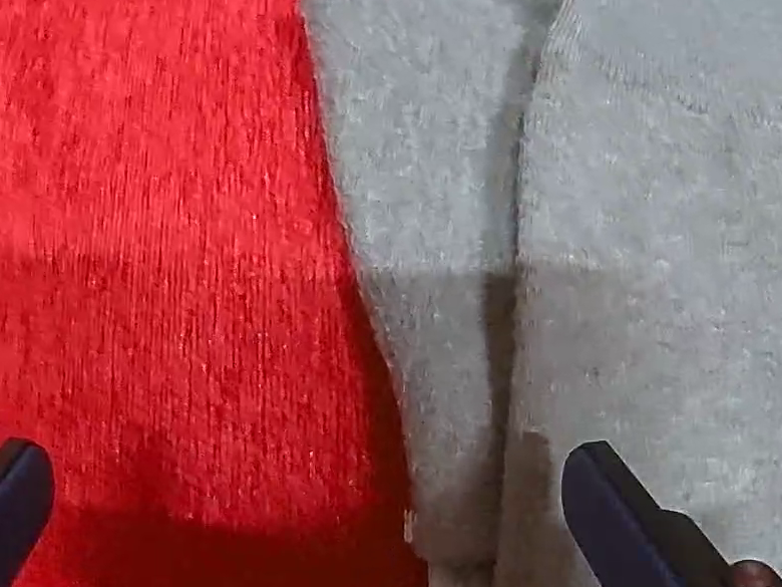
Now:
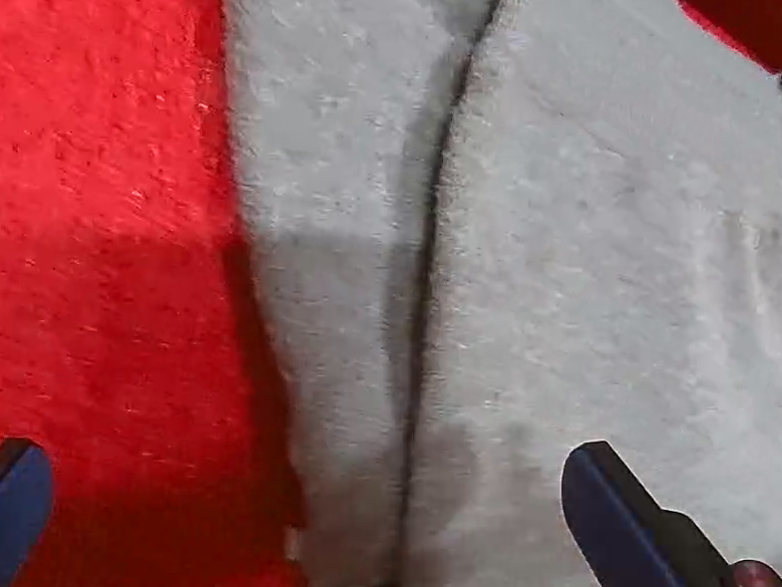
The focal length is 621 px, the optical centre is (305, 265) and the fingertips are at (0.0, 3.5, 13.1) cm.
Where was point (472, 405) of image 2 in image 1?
[566, 383]
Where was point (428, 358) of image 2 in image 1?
[517, 340]
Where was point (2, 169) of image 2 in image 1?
[136, 211]
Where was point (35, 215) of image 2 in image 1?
[166, 247]
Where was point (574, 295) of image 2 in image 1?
[677, 264]
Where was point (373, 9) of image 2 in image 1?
[442, 18]
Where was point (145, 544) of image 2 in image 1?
[273, 530]
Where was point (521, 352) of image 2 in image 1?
[621, 327]
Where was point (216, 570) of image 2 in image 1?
[338, 554]
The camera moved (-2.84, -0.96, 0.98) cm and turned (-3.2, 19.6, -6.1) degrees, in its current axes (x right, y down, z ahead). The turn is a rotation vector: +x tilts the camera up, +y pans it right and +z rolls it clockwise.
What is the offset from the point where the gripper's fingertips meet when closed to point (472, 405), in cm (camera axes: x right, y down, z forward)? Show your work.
Match in image 1: (566, 383)
Lens distortion: too large to triangulate
Depth ≈ 14.1 cm
Right of the camera ≈ 4.0 cm
Down from the camera ≈ 3.3 cm
Offset = (right, down, depth) − fingertips = (4.0, 3.3, 14.1) − (0.0, 3.5, 13.1) = (4.0, -0.2, 1.0) cm
Between the fingers? maybe
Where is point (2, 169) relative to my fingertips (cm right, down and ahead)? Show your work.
Match in image 1: (136, 211)
Lens distortion: too large to triangulate
Depth ≈ 14.1 cm
Right of the camera ≈ -7.6 cm
Down from the camera ≈ -2.4 cm
Offset = (right, down, depth) − fingertips = (-7.6, -2.4, 14.1) − (0.0, 3.5, 13.1) = (-7.6, -5.9, 1.0) cm
Between the fingers? no
